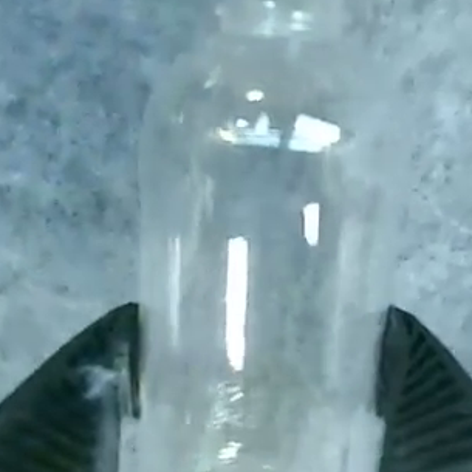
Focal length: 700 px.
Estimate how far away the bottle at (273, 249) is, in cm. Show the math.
True span ≈ 4.3 cm
Edge pixels: (142, 248), (366, 250)
Span in pixels = √((366 − 142)² + (250 − 248)²) = 224 px
Depth = focal length × true span / span in pixels = 700 × 4.3 / 224 = 13.4 cm
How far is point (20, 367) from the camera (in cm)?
14.7
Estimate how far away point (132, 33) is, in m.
0.121
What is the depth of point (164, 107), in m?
0.125
